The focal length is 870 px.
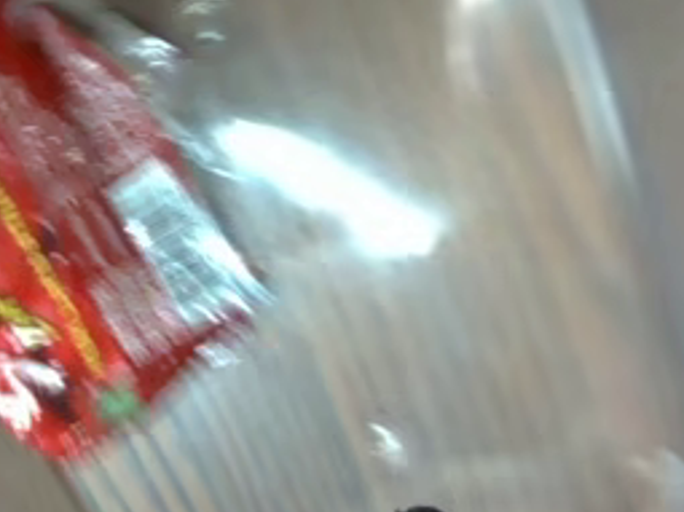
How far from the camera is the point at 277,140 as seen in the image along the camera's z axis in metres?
0.210

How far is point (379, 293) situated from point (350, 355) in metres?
0.018

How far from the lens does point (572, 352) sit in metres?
0.254

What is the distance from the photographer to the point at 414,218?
0.227 meters

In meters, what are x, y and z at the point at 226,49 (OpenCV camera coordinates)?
(-0.027, -0.048, 0.199)

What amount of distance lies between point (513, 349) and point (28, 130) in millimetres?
147

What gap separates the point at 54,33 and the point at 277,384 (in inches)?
4.40

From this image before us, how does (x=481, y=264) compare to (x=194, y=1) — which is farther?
(x=481, y=264)

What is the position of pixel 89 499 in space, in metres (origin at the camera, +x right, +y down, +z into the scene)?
(-0.066, 0.065, 0.224)

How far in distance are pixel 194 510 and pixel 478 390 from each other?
3.28 inches

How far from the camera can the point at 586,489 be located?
0.884 feet

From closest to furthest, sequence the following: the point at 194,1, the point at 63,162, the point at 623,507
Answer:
the point at 63,162 < the point at 194,1 < the point at 623,507

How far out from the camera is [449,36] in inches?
8.48

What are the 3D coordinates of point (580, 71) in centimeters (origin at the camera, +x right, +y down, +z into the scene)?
(5.7, -4.6, 22.9)

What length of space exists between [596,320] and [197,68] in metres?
0.129

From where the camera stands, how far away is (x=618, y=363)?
25.9cm

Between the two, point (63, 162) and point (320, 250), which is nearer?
point (63, 162)

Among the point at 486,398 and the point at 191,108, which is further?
the point at 486,398

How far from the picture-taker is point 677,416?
0.271 meters

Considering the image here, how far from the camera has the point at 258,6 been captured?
0.199 metres

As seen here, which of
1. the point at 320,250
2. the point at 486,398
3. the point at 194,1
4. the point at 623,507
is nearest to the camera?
the point at 194,1

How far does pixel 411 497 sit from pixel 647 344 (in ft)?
0.251

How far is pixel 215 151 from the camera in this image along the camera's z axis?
0.205 metres
